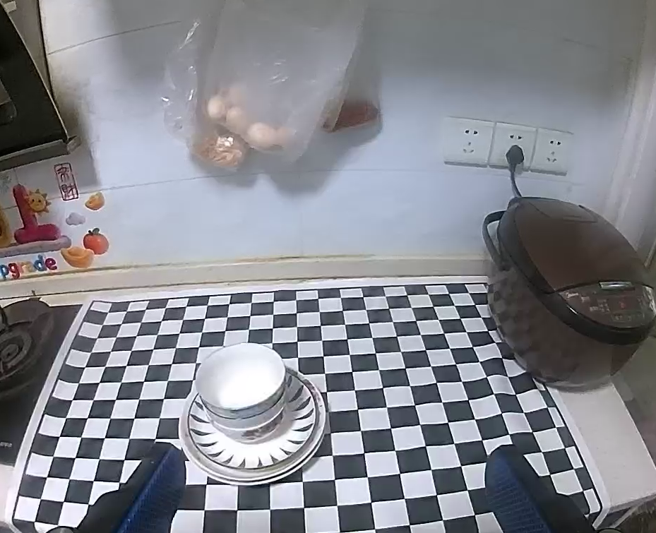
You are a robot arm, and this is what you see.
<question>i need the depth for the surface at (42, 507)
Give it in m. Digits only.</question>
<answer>0.456</answer>
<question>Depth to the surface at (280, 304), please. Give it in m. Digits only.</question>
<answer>0.839</answer>
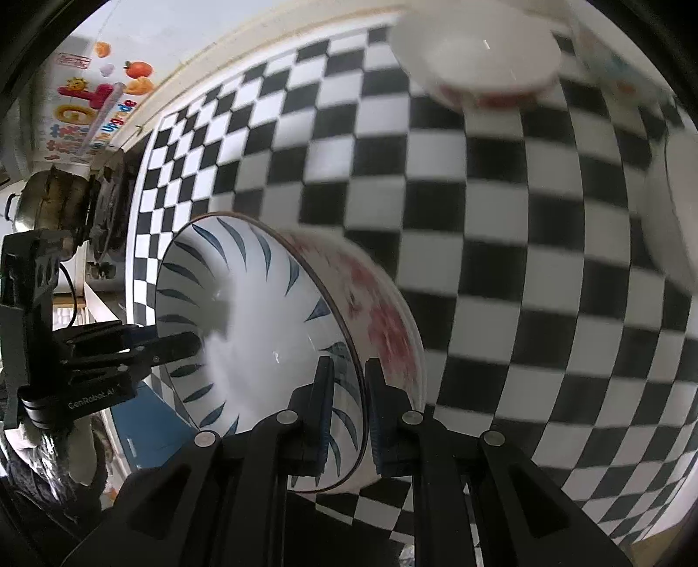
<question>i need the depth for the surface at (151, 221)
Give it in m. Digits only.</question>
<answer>0.339</answer>
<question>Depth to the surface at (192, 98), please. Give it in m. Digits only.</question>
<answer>0.303</answer>
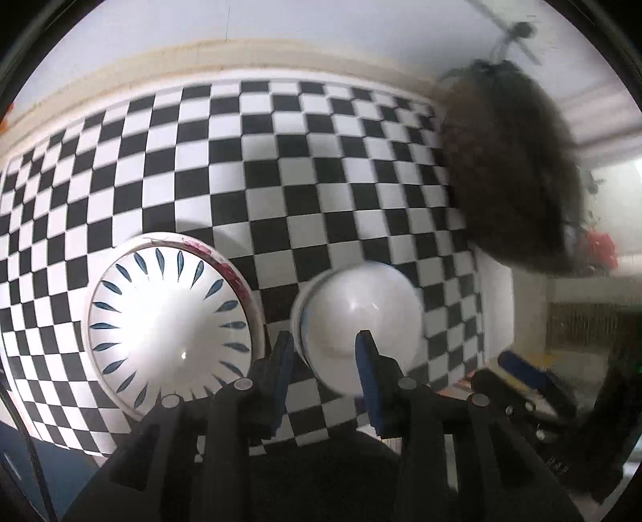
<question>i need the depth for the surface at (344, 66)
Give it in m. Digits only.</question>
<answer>0.308</answer>
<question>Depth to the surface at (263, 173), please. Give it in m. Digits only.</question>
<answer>0.284</answer>
